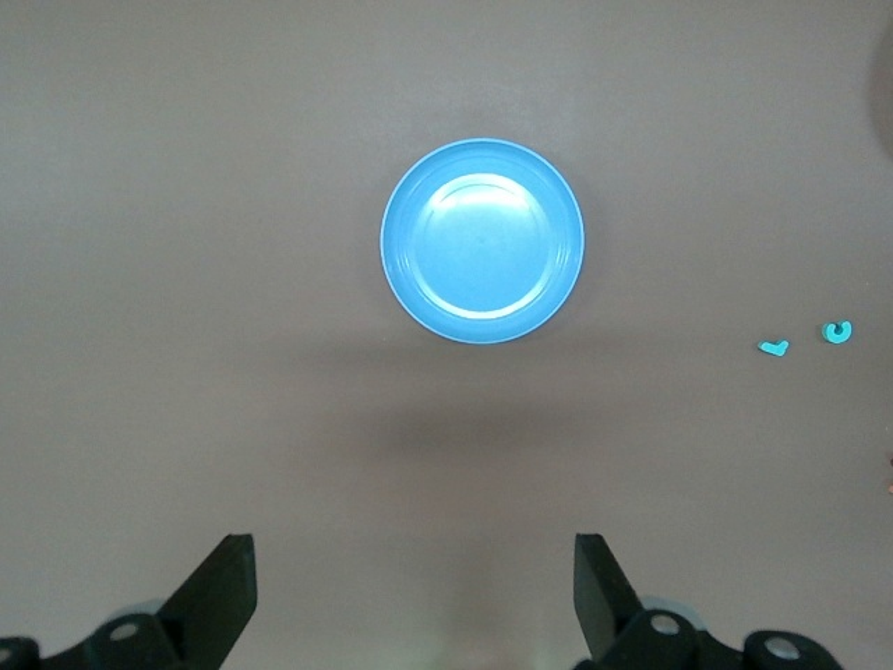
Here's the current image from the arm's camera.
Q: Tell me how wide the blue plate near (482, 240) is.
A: 19.8 centimeters
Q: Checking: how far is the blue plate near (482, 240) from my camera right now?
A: It's 54.2 centimeters away.
